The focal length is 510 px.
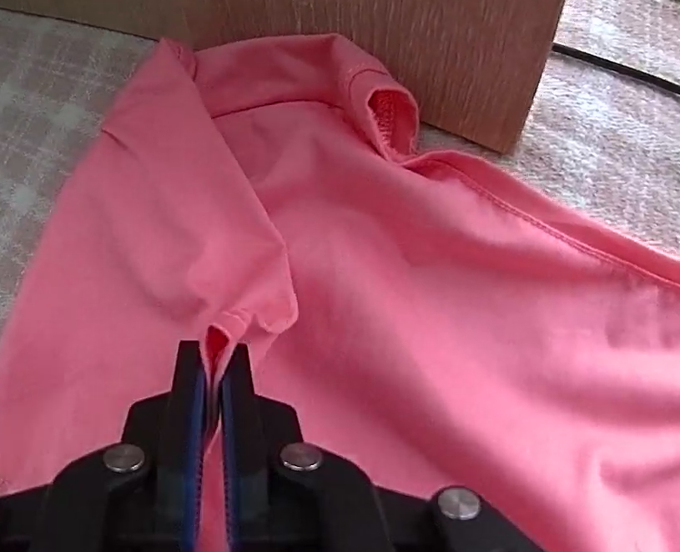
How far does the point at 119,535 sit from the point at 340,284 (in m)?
0.099

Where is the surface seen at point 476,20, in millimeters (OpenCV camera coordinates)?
(41, -68, 126)

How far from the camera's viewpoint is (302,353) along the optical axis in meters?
0.153

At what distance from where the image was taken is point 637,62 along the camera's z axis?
0.564 ft

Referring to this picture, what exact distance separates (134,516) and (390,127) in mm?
130

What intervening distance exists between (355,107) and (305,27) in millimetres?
34

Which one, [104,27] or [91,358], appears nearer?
[91,358]

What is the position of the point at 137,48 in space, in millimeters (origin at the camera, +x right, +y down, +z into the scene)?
(-84, -98, 192)

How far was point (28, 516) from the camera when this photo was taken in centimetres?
6.4

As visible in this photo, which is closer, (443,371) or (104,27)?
(443,371)

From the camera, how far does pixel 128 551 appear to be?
0.064 m

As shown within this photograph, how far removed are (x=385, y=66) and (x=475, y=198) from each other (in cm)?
5.0

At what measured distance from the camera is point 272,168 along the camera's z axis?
0.160 metres

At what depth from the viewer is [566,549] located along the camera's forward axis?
12.7cm

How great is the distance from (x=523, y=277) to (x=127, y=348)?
0.126 m

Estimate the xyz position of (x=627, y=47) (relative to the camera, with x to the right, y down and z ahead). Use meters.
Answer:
(0.125, -0.086, 0.174)

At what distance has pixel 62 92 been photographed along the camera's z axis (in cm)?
19.1

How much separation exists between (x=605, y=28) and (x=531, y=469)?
0.168 meters

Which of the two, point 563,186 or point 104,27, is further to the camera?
point 104,27

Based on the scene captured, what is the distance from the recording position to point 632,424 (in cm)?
14.0

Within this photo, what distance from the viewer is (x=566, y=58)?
176 mm
